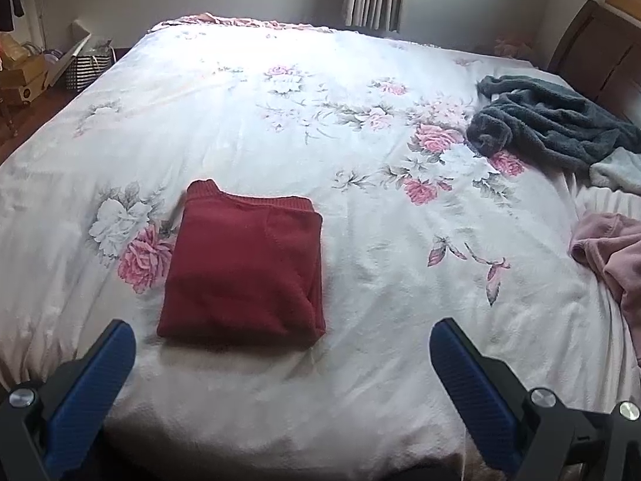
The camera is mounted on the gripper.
Before I pick it up, is the dark red garment seen at (244, 278) wider than 20 inches? Answer in JSON.

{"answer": false}

How far is the white cover seen at (348, 121) to the dark red garment seen at (244, 278), in inches? Answer in JSON.

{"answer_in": 24.7}

